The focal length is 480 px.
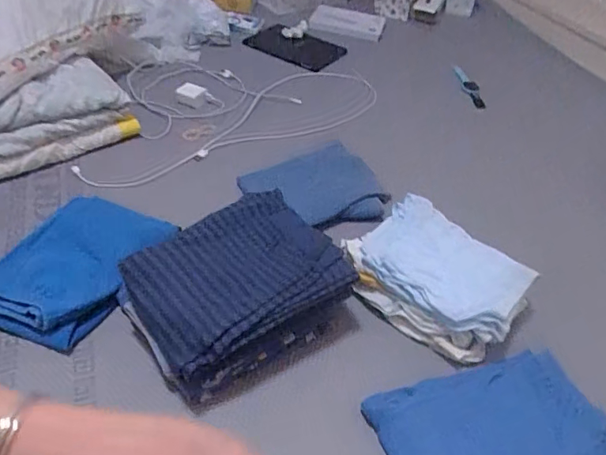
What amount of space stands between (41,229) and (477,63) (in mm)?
1099

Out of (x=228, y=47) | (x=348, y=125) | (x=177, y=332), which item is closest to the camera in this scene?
(x=177, y=332)

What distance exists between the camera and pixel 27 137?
81.8cm

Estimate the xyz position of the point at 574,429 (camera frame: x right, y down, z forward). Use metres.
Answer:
(0.326, 0.242, 0.571)

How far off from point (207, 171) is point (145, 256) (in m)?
0.346

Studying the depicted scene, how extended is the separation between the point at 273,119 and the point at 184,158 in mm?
230

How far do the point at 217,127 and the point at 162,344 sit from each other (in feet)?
1.902

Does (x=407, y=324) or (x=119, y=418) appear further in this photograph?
(x=407, y=324)

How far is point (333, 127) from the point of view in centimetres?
110.6

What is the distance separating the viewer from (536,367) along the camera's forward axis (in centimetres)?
63.3

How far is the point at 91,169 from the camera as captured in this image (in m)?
0.919

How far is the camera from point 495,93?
4.014ft

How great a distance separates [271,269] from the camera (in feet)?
2.014

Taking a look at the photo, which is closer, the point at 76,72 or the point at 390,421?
the point at 390,421

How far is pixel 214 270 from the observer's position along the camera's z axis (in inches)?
23.68

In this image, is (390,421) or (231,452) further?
(390,421)

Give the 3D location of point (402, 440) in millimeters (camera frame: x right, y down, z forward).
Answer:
(114, 243, 543)

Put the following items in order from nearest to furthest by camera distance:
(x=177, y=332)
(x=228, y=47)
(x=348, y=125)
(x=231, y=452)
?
(x=231, y=452), (x=177, y=332), (x=348, y=125), (x=228, y=47)

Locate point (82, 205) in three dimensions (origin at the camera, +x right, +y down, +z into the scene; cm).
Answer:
(-35.3, -3.5, 76.2)

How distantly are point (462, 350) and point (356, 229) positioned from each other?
0.905 ft

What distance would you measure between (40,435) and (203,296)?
286 mm

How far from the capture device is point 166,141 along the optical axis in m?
0.980

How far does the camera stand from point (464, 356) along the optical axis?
0.645m
